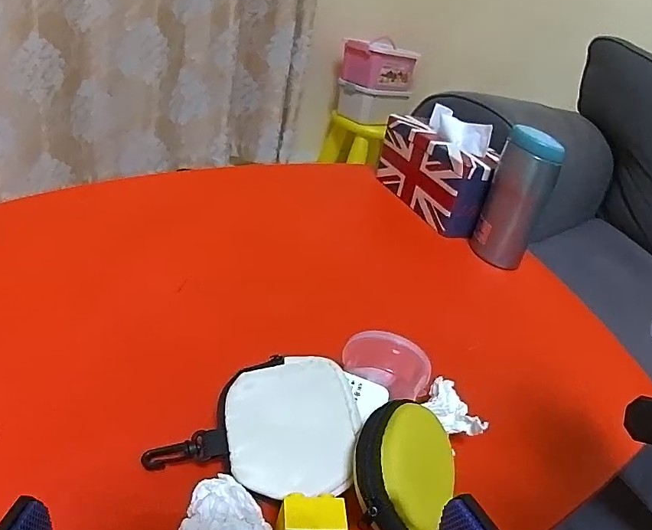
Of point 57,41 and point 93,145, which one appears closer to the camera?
point 57,41

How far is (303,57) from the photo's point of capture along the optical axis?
1.366 m

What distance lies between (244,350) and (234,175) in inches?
12.46

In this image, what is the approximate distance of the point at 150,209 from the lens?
482 millimetres

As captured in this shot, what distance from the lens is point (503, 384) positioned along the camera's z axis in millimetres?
362

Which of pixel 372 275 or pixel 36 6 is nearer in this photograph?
pixel 372 275

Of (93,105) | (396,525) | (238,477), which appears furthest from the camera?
(93,105)

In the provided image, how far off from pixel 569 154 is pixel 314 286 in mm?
629

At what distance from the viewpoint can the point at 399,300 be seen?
42.6cm

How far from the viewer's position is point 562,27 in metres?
1.204

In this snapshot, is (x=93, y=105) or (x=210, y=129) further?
(x=210, y=129)

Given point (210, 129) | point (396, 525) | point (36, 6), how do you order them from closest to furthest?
1. point (396, 525)
2. point (36, 6)
3. point (210, 129)

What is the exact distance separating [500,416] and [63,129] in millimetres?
1155

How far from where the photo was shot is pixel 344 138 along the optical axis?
168.6cm

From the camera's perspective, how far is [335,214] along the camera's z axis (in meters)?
0.544

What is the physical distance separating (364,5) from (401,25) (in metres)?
0.154

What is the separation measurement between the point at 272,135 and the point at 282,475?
1389 millimetres

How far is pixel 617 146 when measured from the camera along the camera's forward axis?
91.8 centimetres

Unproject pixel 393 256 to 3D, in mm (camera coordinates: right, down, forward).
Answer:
(71, -10, 491)

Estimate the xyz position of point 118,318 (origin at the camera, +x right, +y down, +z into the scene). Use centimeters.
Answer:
(-15.8, 3.7, 33.5)

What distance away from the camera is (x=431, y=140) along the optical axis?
550 millimetres

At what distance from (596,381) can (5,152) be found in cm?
125.3

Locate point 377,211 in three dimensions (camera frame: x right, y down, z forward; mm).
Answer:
(64, -66, 575)
